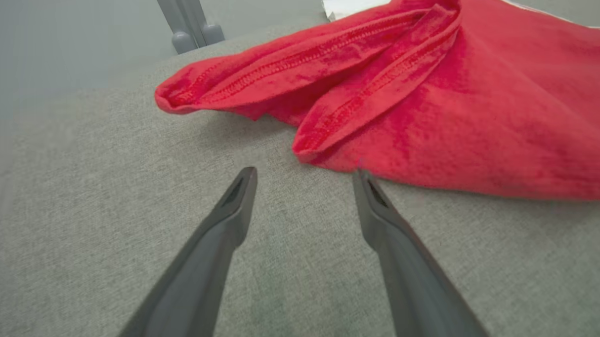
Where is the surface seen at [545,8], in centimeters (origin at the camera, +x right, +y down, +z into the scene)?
(29.7, -19.3, 26.9)

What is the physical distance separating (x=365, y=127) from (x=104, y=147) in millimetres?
184

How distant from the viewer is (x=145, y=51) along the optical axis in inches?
19.22

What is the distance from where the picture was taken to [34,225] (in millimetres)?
139

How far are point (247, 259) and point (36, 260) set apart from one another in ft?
0.405

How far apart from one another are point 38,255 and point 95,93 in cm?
15.5

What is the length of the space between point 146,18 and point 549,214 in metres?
0.627

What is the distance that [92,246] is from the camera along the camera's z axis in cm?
13.1

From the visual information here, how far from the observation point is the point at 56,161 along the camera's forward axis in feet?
0.544

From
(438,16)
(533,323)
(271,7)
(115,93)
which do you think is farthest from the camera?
(271,7)

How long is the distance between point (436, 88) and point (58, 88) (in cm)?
66.1

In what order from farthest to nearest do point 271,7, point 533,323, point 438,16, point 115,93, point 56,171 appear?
1. point 271,7
2. point 115,93
3. point 56,171
4. point 438,16
5. point 533,323

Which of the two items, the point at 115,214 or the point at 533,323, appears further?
the point at 115,214

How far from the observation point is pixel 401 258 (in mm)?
67

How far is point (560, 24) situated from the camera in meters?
0.210

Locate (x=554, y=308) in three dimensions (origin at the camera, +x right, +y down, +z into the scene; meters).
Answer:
(0.124, 0.068, 0.111)

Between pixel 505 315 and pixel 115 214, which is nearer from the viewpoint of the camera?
pixel 505 315

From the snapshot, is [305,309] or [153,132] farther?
[153,132]

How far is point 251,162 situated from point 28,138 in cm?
19.4

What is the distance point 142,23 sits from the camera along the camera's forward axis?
44.9cm

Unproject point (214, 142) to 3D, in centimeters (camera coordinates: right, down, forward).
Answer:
(-6.0, -1.8, 16.7)

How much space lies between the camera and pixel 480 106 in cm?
12.5

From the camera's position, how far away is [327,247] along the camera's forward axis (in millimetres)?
127
